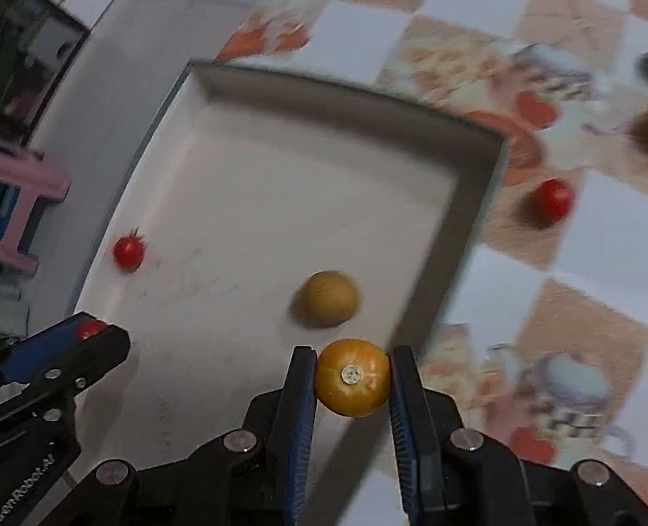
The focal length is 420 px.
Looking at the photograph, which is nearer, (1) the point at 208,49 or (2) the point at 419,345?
(2) the point at 419,345

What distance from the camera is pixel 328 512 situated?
19.0cm

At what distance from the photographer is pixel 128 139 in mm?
1138

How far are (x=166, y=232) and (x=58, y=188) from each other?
1.212 meters

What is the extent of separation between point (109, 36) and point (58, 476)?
5.624ft

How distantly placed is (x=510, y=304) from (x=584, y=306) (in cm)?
3.8

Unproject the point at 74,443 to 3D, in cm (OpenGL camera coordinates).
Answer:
(-8.4, -6.0, -11.5)

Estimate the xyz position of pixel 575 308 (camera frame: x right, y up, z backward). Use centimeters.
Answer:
(11.9, -2.2, -17.6)

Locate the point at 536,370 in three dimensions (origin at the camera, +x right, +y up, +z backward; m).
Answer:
(0.099, -0.051, -0.177)

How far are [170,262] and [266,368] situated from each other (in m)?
0.096

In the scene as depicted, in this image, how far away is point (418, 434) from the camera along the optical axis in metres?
0.075

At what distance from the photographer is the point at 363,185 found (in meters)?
0.223

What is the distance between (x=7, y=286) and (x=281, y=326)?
142.3 centimetres

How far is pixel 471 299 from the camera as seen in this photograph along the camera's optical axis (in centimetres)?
19.5

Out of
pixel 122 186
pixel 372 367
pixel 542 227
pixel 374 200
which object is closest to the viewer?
pixel 372 367

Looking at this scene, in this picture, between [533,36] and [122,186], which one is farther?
[122,186]

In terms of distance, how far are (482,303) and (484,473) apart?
14.1 cm

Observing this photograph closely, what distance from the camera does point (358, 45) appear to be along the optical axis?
24.7cm

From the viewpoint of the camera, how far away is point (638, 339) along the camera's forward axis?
16.0cm

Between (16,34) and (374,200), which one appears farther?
(16,34)

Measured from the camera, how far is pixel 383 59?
239 mm

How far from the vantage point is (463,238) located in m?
0.199

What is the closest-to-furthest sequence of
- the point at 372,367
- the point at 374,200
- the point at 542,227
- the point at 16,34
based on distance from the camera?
the point at 372,367
the point at 542,227
the point at 374,200
the point at 16,34
